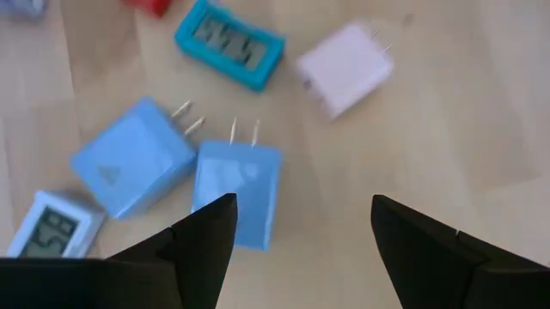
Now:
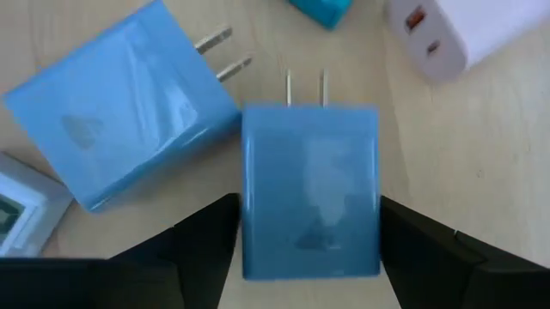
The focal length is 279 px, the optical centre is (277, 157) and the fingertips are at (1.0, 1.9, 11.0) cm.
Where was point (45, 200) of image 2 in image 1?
[90, 215]
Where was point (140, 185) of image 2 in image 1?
[144, 202]
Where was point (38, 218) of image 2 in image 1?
[87, 227]
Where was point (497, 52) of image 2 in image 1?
[365, 98]
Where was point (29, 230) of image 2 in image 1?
[83, 234]
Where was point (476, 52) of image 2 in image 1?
[341, 104]
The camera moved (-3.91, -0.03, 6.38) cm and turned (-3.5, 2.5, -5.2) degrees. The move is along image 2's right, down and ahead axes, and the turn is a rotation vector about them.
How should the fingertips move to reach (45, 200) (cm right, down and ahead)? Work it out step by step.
In image 1: (90, 215)
Lens distortion: small
Corrected for the turn = (90, 215) rotated by (3.5, -2.5, 5.2) degrees = (70, 181)
Parallax in x = 70 − 45 = 25 px
Pixels from centre = 70 − 277 = -207 px
Depth = (focal length × move right − pixels from centre × move ahead) ÷ parallax = (279 × (-3.91) − (-207) × 6.38) ÷ 25 = (-1090.89 − (-1320.66)) ÷ 25 = 229.77 ÷ 25 = 9.2 cm
Right of the camera ≈ -7.8 cm
Down from the camera ≈ 1.4 cm
From the fingertips = (right, down, depth) − fingertips = (-7.8, 1.4, 9.2) − (1.0, 1.9, 11.0) = (-8.8, -0.5, -1.8) cm
Between the fingers? no
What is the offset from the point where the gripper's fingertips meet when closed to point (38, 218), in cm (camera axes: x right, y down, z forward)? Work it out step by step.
In image 1: (87, 227)
Lens distortion: small
Corrected for the turn = (87, 227) rotated by (3.5, -2.5, 5.2) degrees = (66, 193)
Parallax in x = 66 − 38 = 28 px
Pixels from centre = 66 − 277 = -211 px
Depth = (focal length × move right − pixels from centre × move ahead) ÷ parallax = (279 × (-3.91) − (-211) × 6.38) ÷ 28 = (-1090.89 − (-1346.18)) ÷ 28 = 255.29 ÷ 28 = 9.1 cm
Right of the camera ≈ -7.9 cm
Down from the camera ≈ 2.1 cm
From the fingertips = (right, down, depth) − fingertips = (-7.9, 2.1, 9.1) − (1.0, 1.9, 11.0) = (-8.9, 0.2, -1.9) cm
Between the fingers? no
